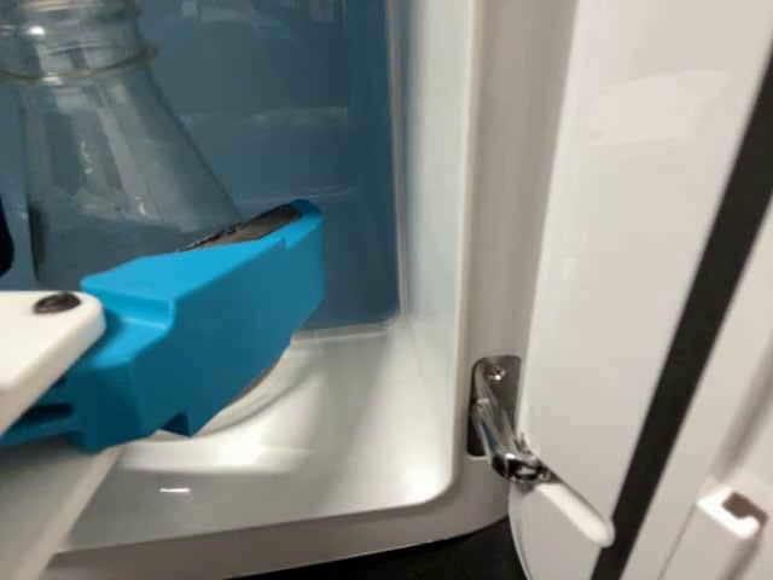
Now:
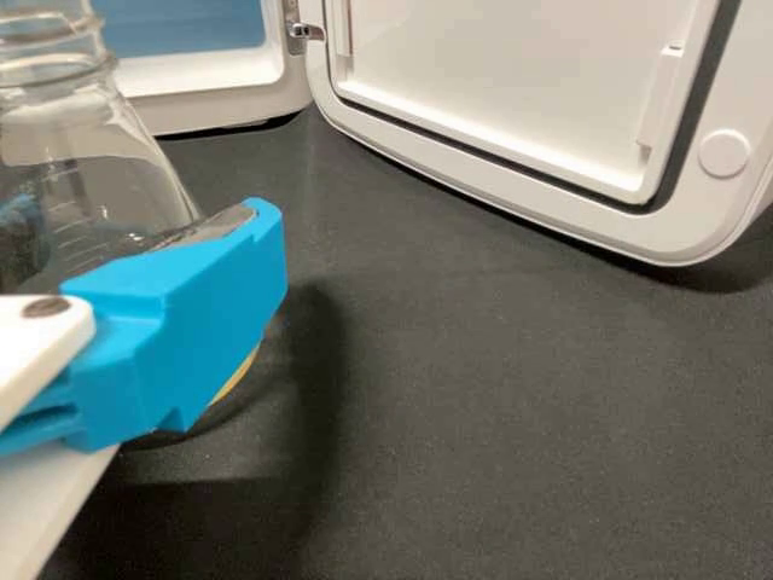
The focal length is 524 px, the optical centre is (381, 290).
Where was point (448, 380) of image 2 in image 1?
out of view
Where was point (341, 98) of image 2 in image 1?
out of view
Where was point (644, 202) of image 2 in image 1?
out of view
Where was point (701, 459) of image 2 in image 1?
out of view
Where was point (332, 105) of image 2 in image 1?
out of view
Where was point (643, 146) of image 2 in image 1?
out of view
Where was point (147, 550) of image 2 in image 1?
out of view
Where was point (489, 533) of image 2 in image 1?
out of view
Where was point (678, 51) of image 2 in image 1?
out of view
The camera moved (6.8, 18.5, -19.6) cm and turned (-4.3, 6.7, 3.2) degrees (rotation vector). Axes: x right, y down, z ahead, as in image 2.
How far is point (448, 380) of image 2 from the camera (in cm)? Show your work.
Match in image 1: out of view, so can't triangulate
Estimated depth ~ 18.4 cm
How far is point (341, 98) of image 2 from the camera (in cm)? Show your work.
Match in image 1: out of view, so can't triangulate
Estimated depth ~ 32.3 cm
